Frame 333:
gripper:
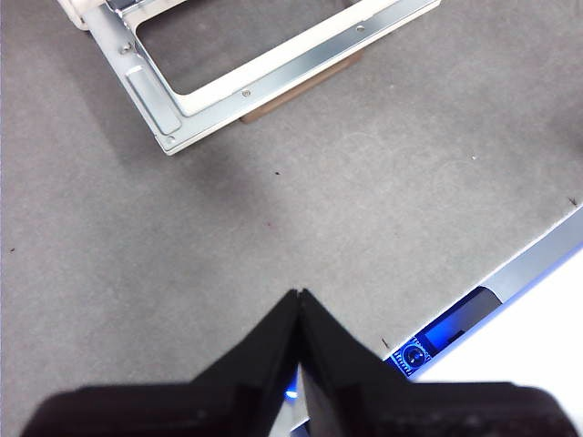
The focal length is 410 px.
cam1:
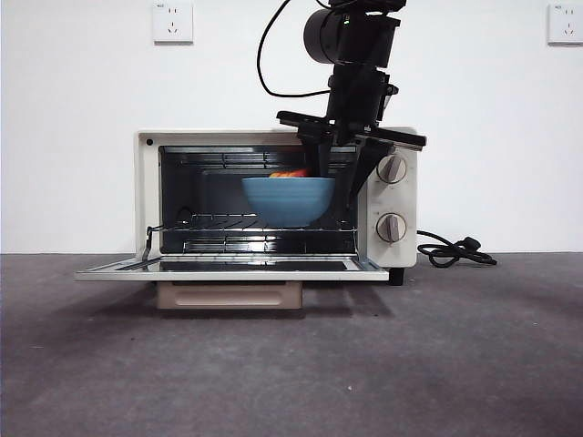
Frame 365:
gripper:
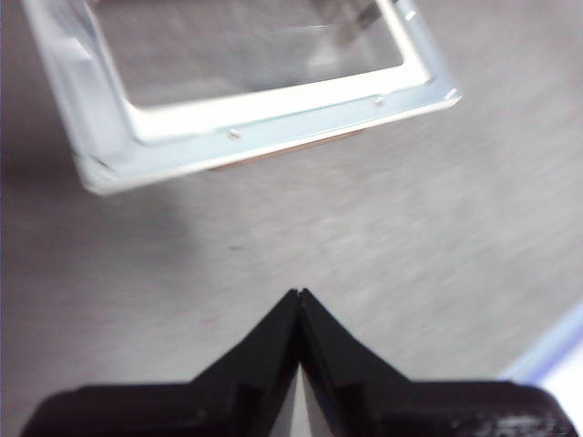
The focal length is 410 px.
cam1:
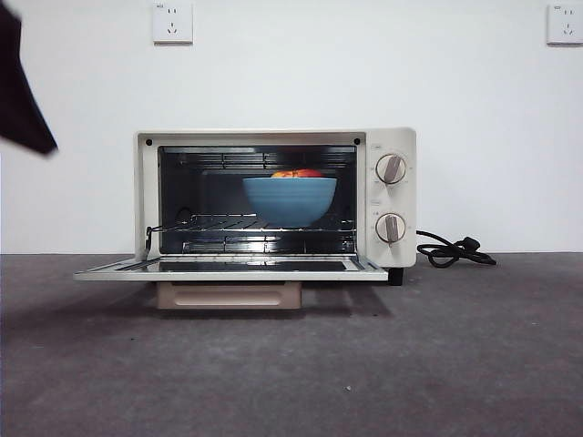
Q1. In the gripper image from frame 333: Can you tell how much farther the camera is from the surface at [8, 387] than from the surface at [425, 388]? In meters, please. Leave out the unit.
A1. 0.272

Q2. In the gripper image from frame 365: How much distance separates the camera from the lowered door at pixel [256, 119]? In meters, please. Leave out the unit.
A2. 0.262

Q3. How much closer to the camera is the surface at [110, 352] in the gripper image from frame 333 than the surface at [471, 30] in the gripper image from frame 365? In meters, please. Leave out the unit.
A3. 0.120

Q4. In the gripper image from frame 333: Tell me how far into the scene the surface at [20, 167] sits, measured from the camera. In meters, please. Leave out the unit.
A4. 0.378

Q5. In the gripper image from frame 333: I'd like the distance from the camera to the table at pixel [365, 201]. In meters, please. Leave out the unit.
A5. 0.377

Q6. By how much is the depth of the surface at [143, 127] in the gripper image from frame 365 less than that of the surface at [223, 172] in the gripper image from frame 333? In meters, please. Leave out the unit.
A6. 0.152

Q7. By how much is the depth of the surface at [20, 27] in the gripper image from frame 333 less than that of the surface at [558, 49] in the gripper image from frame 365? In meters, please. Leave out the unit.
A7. 0.107

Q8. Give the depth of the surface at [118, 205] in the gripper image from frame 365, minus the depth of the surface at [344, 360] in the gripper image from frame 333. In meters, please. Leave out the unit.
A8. 0.168

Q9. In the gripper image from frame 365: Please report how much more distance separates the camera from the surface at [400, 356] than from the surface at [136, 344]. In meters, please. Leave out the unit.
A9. 0.071

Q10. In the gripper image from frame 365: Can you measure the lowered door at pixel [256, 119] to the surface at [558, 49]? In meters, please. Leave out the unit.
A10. 0.468

